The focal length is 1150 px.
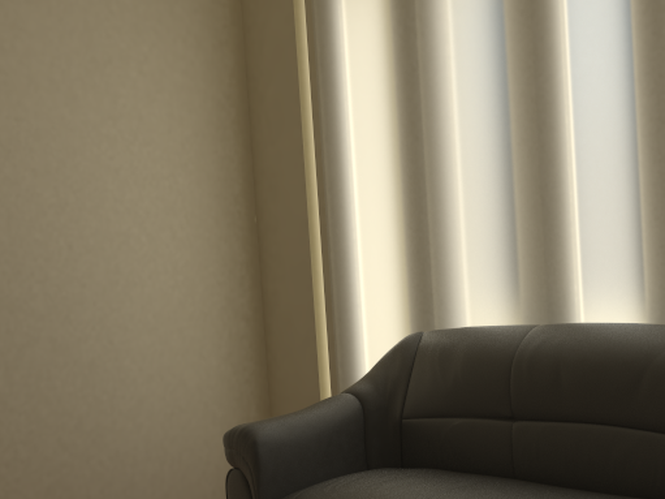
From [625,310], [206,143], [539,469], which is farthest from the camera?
[206,143]

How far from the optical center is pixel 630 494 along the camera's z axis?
3487 millimetres

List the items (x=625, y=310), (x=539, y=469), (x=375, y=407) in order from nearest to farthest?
1. (x=539, y=469)
2. (x=625, y=310)
3. (x=375, y=407)

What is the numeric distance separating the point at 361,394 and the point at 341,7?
165cm

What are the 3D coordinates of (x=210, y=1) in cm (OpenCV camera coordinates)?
(-54, -110, 520)

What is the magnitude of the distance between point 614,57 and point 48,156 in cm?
222

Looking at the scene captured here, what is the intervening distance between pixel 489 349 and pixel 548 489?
0.60m

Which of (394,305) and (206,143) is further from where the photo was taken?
(206,143)

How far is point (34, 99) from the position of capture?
4.58 m

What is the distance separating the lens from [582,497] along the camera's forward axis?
338cm

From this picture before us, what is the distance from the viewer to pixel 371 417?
421cm

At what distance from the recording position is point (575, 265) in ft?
13.4

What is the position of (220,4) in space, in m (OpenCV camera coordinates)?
(-0.50, -1.10, 5.24)

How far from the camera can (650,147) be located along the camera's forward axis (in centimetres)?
385

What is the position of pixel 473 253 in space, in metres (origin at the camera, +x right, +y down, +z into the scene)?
(0.54, 0.02, 4.43)

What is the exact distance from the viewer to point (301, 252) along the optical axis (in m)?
5.16

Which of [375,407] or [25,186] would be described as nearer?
[375,407]

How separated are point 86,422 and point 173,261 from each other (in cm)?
79

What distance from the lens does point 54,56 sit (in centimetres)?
465

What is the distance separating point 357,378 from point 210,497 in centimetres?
87

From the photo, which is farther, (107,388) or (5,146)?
(107,388)

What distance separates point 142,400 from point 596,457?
6.91ft

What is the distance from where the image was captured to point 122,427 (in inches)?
190
